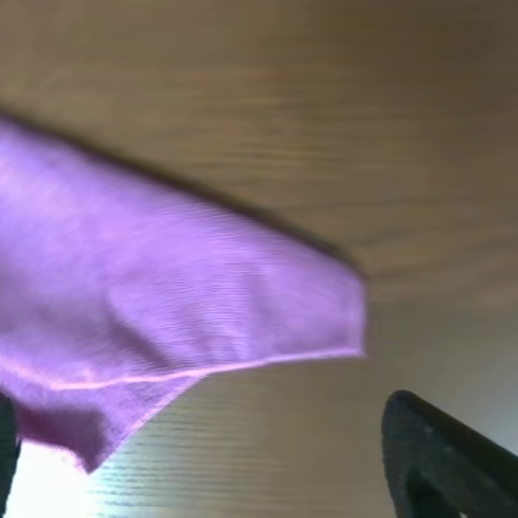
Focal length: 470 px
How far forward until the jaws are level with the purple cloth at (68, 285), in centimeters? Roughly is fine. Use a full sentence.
Only counting the approach direction, the purple cloth at (68, 285) is forward of the fingertip plane by 17 cm.

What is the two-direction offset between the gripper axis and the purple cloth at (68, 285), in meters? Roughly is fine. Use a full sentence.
The sideways and vertical offset from the gripper's axis to the purple cloth at (68, 285) is 0.08 m to the left and 0.06 m down.

